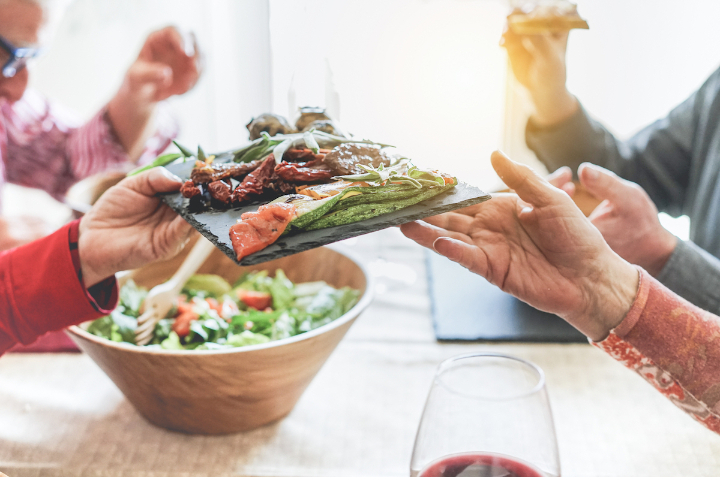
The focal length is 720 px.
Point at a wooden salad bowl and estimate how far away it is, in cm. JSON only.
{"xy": [230, 370], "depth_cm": 61.8}
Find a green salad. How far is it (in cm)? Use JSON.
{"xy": [230, 312], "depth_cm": 77.2}
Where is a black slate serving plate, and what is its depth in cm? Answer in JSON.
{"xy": [312, 237], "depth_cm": 51.4}
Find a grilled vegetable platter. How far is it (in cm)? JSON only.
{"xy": [305, 191], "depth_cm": 55.1}
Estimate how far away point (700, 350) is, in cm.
58.6
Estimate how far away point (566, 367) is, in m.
0.776
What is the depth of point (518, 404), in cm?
46.5
